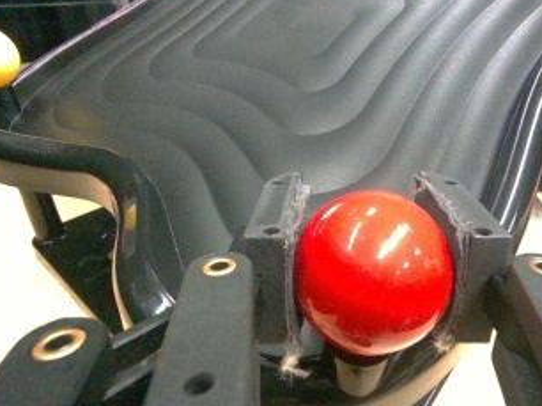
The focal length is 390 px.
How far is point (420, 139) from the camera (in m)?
0.175
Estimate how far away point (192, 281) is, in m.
0.069
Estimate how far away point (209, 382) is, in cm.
5.0
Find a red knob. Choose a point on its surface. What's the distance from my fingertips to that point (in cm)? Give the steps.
Where the fingertips would meet: at (357, 219), depth ≈ 11.4 cm
Red knob: at (374, 268), depth ≈ 7.4 cm
Ahead = object depth - fingertip depth = 7.4 - 11.4 = -4.0 cm
Right of the fingertips ≈ 0.0 cm
Down from the fingertips ≈ 0.7 cm
Straight-line distance = sqrt(ahead^2 + right^2 + down^2) = sqrt((-4.0)^2 + 0.0^2 + 0.7^2) = 4.1 cm
